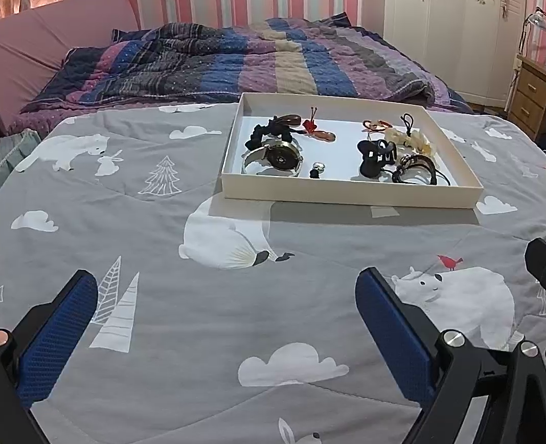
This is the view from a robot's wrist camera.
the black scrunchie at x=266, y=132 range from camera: 17.2 in
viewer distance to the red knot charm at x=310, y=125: 18.3 in
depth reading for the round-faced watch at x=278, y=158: 15.0 in
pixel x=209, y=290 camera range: 10.5 in
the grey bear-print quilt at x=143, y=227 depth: 12.4 in
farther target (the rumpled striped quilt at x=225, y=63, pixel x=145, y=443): the rumpled striped quilt at x=225, y=63
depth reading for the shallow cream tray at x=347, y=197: 13.7 in
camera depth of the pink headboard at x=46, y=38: 49.0 in
